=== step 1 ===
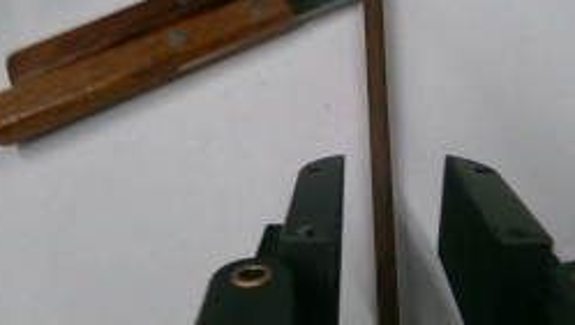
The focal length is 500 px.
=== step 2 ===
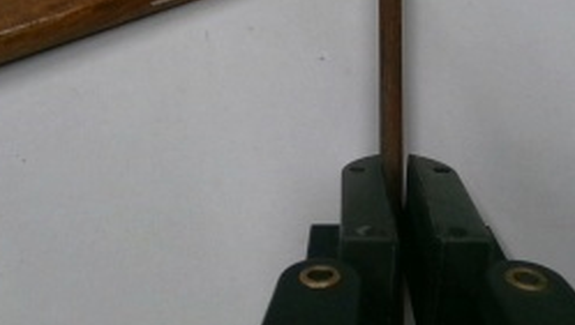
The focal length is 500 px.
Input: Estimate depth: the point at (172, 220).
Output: 12.2 cm
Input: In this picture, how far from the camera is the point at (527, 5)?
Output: 13.0 cm
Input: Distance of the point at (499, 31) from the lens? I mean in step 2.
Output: 12.8 cm
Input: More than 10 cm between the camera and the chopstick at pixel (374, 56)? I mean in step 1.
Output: yep
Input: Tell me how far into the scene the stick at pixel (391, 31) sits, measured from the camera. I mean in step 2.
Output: 12.9 cm
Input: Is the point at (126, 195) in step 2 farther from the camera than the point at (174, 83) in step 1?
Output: nope
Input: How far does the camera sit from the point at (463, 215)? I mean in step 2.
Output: 7.6 cm
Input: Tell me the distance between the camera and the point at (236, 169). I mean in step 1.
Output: 14.7 cm
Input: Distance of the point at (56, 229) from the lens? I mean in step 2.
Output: 12.5 cm
